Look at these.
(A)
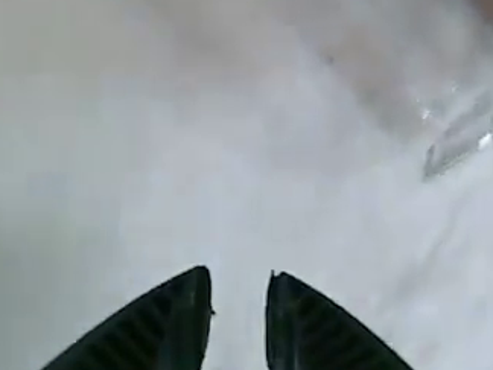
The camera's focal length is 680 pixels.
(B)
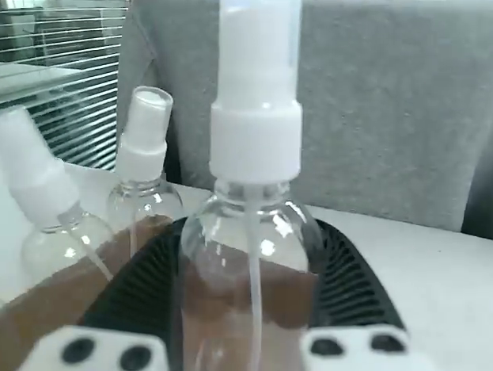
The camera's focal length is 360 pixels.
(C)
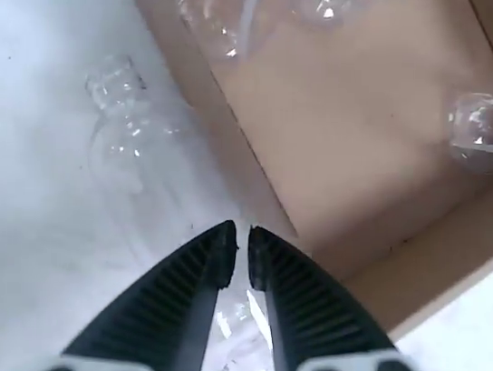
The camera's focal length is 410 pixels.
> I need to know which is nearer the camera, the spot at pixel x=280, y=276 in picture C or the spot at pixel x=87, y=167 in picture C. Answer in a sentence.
Of the spot at pixel x=280, y=276 in picture C and the spot at pixel x=87, y=167 in picture C, the shallower in depth is the spot at pixel x=280, y=276 in picture C.
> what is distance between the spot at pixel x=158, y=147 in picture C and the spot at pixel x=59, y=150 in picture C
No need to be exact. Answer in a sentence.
The distance separating the spot at pixel x=158, y=147 in picture C and the spot at pixel x=59, y=150 in picture C is roughly 4 cm.
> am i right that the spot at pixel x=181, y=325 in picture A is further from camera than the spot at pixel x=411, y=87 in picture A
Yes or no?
no
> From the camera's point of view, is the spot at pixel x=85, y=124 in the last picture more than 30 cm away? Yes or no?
no
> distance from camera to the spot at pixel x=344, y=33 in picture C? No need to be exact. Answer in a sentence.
As far as I can tell, the spot at pixel x=344, y=33 in picture C is 22 cm from the camera.
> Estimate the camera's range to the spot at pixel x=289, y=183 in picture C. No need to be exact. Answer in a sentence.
Measured from the camera, the spot at pixel x=289, y=183 in picture C is 21 cm away.
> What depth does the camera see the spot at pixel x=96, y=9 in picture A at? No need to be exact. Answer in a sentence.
The scene depth at the spot at pixel x=96, y=9 in picture A is 18 cm.
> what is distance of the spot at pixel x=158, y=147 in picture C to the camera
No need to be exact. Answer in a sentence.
Relative to the camera, the spot at pixel x=158, y=147 in picture C sits at a depth of 19 cm.
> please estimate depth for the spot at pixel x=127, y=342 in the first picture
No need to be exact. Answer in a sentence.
The spot at pixel x=127, y=342 in the first picture sits 11 cm from the camera.
